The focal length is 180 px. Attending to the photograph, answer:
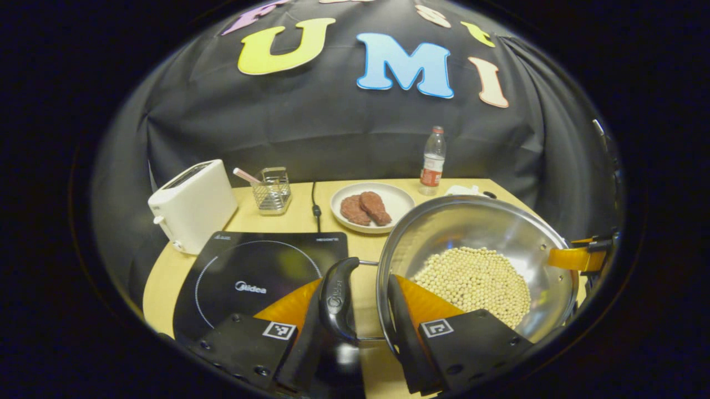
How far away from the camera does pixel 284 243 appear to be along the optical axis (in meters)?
0.275

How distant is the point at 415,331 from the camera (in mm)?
60

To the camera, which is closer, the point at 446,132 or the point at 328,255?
the point at 328,255

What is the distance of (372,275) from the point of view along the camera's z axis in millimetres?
274

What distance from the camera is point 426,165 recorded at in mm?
472

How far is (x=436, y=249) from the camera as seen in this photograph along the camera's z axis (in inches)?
8.67

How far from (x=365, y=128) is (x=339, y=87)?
17.9cm

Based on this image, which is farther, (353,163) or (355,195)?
(353,163)

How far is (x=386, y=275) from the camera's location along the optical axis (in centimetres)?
13.2

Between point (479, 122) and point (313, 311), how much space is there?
81.0 centimetres

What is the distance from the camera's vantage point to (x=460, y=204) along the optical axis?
218 millimetres

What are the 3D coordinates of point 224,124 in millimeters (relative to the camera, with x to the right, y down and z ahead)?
(-437, -299, 418)

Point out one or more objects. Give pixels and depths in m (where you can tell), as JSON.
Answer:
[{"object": "steel pot", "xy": [471, 227], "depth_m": 0.225}, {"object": "water bottle", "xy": [432, 160]}, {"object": "black induction cooktop", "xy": [250, 277], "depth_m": 0.208}, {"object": "white toaster", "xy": [191, 205]}, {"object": "wire holder", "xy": [272, 191]}]

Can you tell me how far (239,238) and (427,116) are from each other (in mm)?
670

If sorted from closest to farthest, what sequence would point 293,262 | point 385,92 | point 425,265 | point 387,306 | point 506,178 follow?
point 387,306
point 425,265
point 293,262
point 385,92
point 506,178

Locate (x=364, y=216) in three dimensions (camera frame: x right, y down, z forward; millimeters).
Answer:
(23, 37, 406)

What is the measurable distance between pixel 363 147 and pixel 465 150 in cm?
41.2

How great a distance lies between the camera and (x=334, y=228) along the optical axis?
0.392 m
